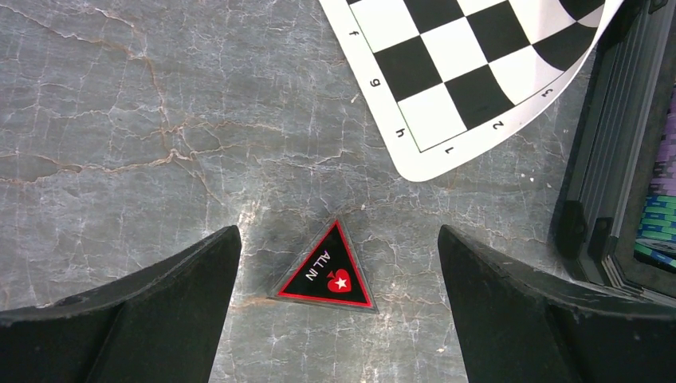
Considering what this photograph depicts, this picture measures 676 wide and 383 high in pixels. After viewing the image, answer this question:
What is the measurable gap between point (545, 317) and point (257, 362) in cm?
18.6

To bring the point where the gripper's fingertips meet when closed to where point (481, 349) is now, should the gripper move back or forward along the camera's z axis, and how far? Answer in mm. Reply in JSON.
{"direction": "back", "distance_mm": 45}

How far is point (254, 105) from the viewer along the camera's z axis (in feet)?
0.730

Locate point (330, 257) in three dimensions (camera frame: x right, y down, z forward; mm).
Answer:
(-8, 40, 214)

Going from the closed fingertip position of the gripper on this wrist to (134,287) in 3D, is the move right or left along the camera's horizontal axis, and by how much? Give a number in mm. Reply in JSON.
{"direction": "left", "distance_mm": 49}

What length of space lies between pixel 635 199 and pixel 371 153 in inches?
6.05

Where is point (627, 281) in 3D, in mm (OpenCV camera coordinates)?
(156, 49, 187)

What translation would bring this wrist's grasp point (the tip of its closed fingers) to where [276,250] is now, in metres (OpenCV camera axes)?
(-0.040, 0.018, 0.068)

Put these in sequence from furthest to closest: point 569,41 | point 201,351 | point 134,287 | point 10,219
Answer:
point 569,41 → point 10,219 → point 201,351 → point 134,287

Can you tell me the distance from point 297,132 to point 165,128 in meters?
0.082

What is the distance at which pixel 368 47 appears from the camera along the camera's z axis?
0.232 meters

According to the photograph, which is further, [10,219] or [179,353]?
[10,219]

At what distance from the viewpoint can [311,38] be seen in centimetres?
23.0

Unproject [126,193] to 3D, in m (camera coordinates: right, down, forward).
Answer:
(-0.133, 0.001, 0.210)

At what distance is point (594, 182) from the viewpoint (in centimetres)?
21.4

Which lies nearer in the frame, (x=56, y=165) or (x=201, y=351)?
(x=201, y=351)

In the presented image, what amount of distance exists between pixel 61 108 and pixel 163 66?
2.58 inches

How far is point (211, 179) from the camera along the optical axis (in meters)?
0.216

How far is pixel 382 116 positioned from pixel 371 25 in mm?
64

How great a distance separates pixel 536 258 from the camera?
0.778ft

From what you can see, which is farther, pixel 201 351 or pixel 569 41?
pixel 569 41

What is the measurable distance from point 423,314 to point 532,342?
156 mm

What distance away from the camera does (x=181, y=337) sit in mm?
94

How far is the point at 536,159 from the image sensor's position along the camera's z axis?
242 mm

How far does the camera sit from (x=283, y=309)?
0.215m

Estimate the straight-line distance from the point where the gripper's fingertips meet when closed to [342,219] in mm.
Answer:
74

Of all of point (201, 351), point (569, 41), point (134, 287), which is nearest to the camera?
point (134, 287)
